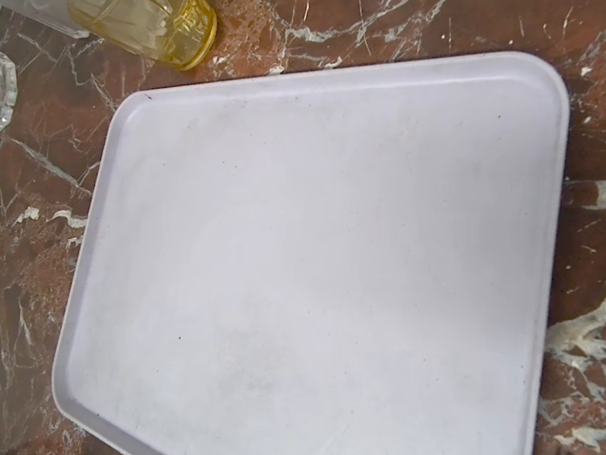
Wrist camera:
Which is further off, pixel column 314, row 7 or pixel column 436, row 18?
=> Pixel column 314, row 7
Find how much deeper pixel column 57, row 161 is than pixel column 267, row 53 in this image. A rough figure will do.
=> Approximately 6 in
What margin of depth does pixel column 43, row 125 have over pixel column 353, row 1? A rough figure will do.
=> Approximately 9 in
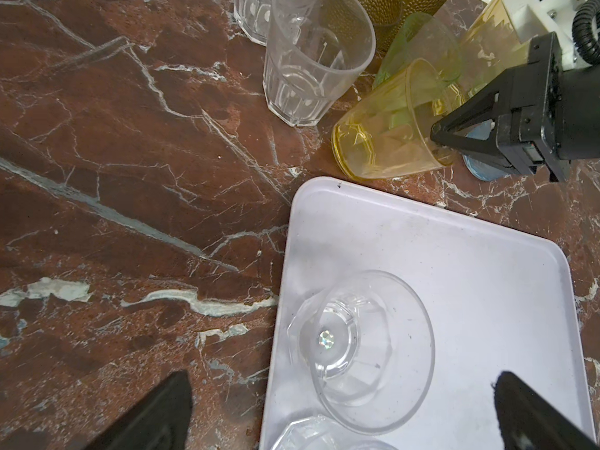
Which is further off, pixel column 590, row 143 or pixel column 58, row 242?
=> Pixel column 58, row 242
